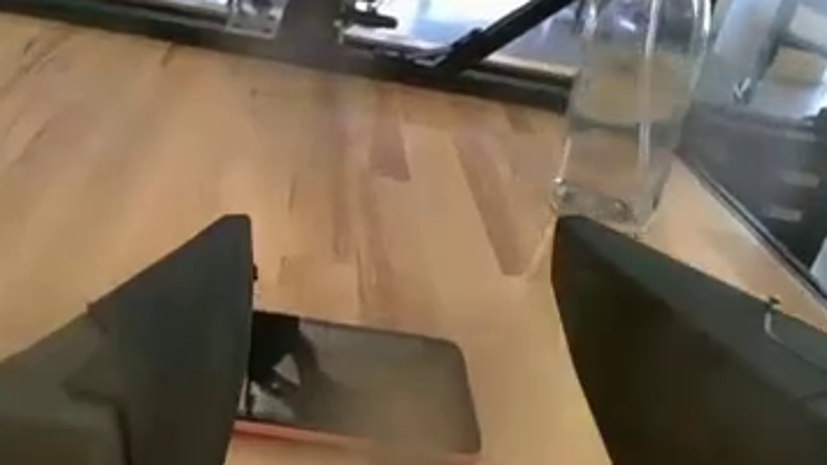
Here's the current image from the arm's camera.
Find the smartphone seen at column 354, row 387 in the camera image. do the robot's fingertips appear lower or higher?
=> higher
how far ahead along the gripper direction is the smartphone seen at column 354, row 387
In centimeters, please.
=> 17.9 centimeters
